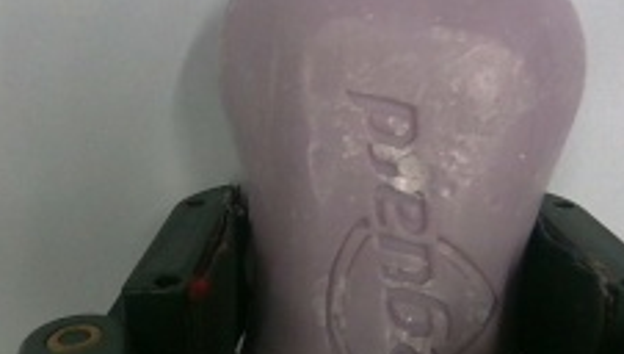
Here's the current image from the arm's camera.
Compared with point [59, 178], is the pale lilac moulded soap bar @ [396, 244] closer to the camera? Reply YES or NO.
YES.

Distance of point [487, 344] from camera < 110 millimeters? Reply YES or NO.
YES.

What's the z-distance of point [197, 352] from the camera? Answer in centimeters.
6.9

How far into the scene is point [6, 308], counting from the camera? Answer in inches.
4.3

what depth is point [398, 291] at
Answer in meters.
0.070

